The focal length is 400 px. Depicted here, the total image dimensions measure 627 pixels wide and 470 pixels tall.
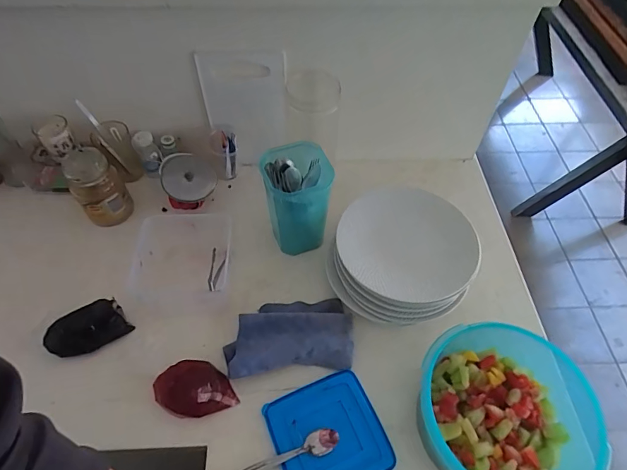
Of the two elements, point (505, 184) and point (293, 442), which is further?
point (505, 184)

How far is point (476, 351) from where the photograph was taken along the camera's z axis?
55.8cm

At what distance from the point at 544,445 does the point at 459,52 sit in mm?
622

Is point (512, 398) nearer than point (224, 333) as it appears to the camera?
Yes

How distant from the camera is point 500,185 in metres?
2.062

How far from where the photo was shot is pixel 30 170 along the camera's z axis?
0.741 metres

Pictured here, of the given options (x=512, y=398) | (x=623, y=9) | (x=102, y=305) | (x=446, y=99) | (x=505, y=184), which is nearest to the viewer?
(x=512, y=398)

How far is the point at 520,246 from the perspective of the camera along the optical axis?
5.975 feet

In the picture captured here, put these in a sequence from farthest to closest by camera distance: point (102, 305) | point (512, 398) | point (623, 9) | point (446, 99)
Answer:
point (623, 9) → point (446, 99) → point (102, 305) → point (512, 398)

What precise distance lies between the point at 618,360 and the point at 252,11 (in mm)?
1655

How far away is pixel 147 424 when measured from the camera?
0.545 meters

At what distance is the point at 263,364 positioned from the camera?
562mm

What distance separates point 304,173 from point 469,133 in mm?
420

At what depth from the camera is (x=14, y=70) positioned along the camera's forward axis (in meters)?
0.641

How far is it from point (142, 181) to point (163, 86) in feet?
0.701

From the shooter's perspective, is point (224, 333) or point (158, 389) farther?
point (224, 333)

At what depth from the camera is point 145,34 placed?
599 millimetres

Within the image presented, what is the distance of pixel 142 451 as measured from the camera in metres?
0.522

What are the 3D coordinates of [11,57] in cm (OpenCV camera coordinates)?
(-46.6, -27.4, 62.3)

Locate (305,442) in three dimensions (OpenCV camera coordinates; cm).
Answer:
(-1.1, 27.0, 52.6)

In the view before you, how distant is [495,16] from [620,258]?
1566mm

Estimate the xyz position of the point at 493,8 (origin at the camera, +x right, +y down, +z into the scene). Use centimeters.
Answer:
(29.1, -36.6, 65.3)

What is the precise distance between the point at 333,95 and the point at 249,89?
0.161 metres
